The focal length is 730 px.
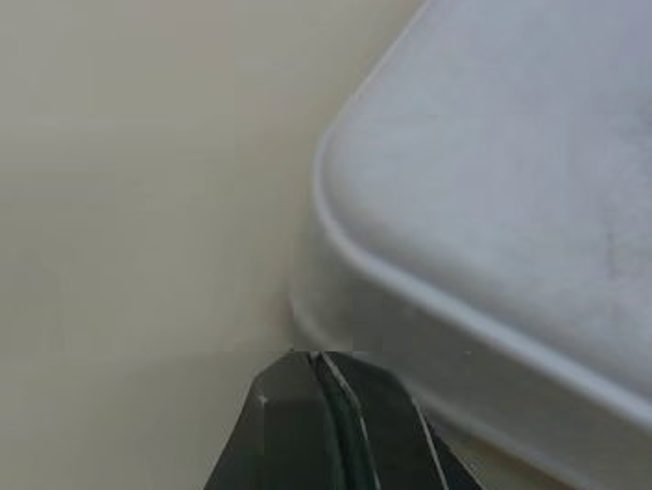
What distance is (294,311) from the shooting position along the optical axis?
10.2 centimetres

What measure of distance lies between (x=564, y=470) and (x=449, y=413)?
16mm

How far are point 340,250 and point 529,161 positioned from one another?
2.6 centimetres

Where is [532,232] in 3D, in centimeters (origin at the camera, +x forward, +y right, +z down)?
(8.7, 2.3, -0.1)

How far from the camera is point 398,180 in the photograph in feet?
0.285

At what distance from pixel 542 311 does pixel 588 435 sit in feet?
0.054

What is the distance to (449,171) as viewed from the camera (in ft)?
0.292

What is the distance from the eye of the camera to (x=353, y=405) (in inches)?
2.84

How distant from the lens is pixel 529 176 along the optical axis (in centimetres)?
9.1

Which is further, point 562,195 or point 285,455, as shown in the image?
point 562,195

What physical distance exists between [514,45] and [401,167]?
0.093 feet

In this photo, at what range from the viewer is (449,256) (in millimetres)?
83

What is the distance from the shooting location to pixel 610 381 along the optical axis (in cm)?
8.0

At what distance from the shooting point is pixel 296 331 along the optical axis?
10.6 centimetres

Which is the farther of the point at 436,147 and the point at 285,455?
the point at 436,147

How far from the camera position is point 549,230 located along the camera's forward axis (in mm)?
88

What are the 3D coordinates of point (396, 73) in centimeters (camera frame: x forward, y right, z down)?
(9.7, 0.9, -2.2)

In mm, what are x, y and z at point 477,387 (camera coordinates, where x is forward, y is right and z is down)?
(88, 18, 17)
